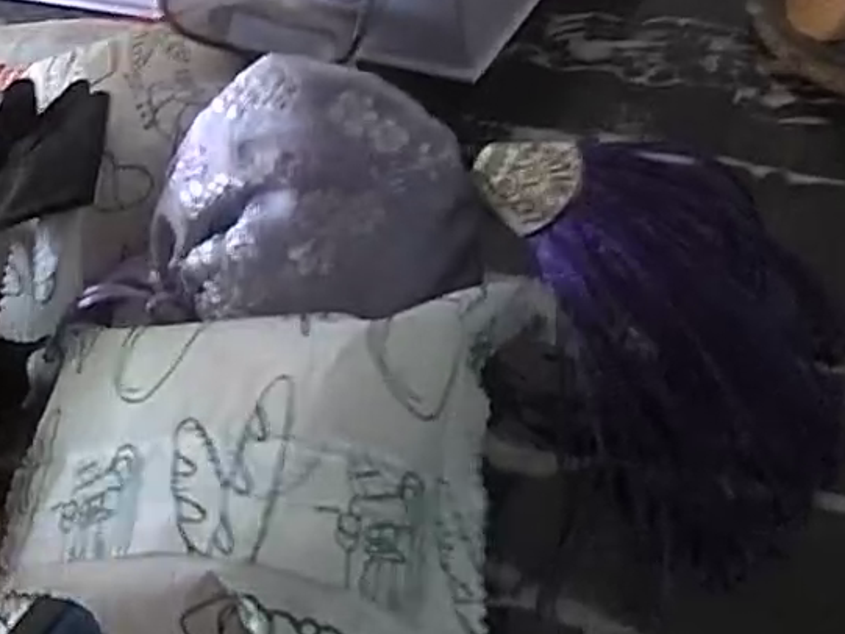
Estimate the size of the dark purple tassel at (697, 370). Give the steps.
True size: about 8.0 cm
Edges: (630, 145), (755, 564)
Size in pixels = sqrt((755 - 630)^2 + (564 - 145)^2) = 437 px
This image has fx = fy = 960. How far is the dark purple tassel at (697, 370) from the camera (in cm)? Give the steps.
Depth = focal length * true size / size in pixels = 960 * 8.0 / 437 = 17.6 cm
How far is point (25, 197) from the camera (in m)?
0.172
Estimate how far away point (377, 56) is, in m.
0.258
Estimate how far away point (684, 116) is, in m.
0.238
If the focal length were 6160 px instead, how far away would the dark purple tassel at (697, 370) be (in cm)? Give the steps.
Depth = focal length * true size / size in pixels = 6160 * 8.0 / 437 = 112.8 cm
